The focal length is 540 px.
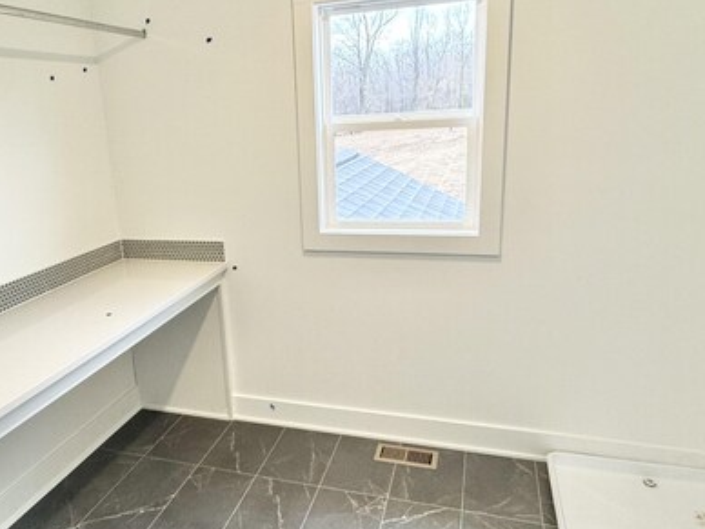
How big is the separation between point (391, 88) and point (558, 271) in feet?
3.30

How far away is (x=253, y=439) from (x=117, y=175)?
4.82 feet

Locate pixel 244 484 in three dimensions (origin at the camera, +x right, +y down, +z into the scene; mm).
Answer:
(-472, 944, 2307)

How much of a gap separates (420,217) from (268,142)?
0.75 m

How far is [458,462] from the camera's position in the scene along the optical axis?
250 centimetres

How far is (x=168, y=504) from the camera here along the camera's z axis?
217 centimetres

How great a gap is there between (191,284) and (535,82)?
159 cm

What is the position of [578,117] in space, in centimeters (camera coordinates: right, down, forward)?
(82, -54, 213)

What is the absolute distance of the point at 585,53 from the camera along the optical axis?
207 cm

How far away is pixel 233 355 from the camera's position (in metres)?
2.73

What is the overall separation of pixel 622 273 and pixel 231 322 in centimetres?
171

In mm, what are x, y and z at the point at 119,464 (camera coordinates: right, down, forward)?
(-1083, 924, 2408)

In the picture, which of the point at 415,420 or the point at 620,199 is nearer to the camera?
the point at 620,199

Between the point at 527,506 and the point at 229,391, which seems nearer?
the point at 527,506

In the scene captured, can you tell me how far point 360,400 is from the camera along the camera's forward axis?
2649mm

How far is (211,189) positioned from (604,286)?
171 cm

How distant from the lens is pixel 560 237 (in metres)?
2.25

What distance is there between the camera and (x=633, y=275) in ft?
7.35

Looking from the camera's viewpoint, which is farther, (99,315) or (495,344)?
(495,344)

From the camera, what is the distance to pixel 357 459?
2506mm

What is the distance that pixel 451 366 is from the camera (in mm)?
2504
